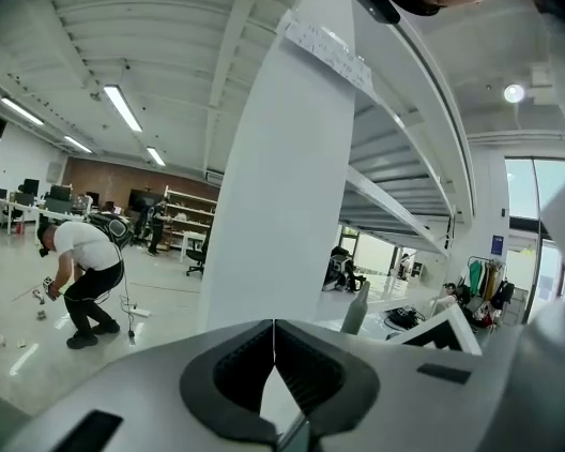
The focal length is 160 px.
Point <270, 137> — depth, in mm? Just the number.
243
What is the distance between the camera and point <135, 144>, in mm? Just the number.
3122
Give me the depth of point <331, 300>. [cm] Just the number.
51.2
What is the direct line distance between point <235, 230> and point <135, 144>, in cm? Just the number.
525.0
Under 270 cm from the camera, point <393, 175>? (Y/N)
Y
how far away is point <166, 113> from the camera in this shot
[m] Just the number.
2.135
